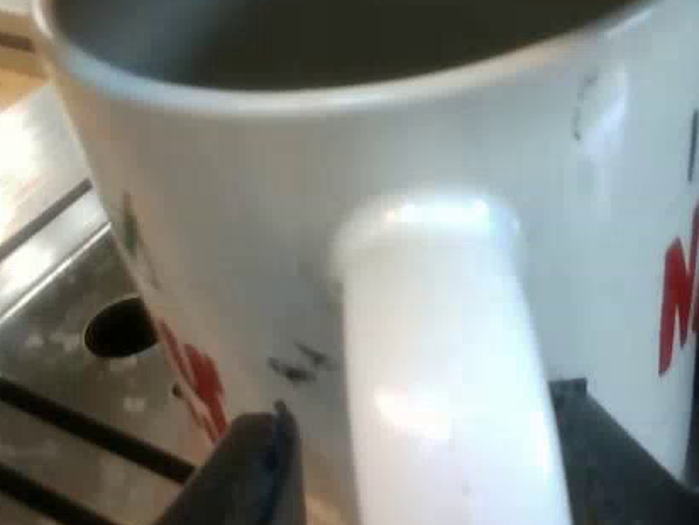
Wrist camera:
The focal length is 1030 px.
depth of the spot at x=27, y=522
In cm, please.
Maybe 18.6 centimeters.

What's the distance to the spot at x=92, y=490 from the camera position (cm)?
That's 18.9 centimeters.

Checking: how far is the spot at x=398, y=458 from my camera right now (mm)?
Its depth is about 104 millimeters.

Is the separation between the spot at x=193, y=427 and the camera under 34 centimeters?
Yes.

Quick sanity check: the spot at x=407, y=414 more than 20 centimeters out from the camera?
No.

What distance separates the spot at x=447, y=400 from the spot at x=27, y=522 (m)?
Approximately 0.109 meters.

